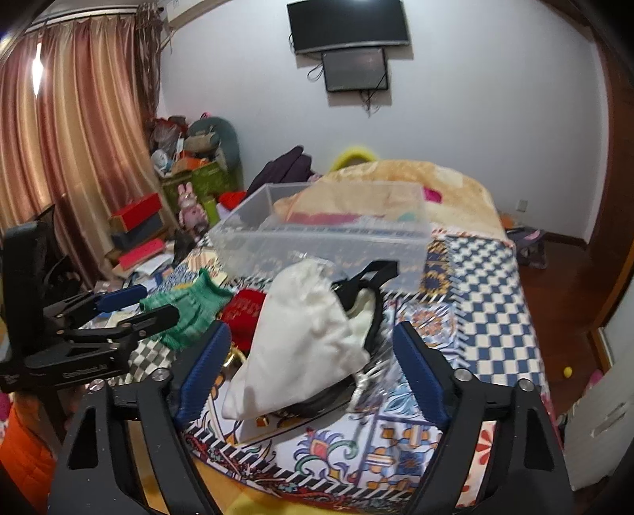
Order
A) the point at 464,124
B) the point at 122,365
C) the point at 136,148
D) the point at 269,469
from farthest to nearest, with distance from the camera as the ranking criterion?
1. the point at 136,148
2. the point at 464,124
3. the point at 269,469
4. the point at 122,365

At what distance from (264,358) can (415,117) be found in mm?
1621

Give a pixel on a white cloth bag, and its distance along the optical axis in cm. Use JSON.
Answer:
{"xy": [305, 341], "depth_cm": 14.7}

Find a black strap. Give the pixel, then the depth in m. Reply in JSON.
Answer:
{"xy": [369, 285], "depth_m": 0.178}

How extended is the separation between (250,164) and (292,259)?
1771mm

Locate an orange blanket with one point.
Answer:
[416,182]

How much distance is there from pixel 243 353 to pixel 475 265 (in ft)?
0.956

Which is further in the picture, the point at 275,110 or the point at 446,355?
the point at 275,110

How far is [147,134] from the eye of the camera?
1541mm

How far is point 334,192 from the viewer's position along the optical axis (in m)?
0.371

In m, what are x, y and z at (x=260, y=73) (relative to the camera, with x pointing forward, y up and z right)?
(1.334, 1.347, -0.347)

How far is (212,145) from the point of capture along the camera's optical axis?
5.200 ft

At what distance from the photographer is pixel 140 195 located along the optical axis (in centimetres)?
148.5

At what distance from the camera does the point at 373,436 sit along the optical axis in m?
0.143

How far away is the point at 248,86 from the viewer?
4.643ft

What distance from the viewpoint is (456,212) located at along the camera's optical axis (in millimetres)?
639

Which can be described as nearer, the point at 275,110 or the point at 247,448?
the point at 247,448

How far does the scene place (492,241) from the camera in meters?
0.297

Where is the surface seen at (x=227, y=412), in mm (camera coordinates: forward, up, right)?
(135, -100, -55)

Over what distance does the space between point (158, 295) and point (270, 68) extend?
5.809 ft
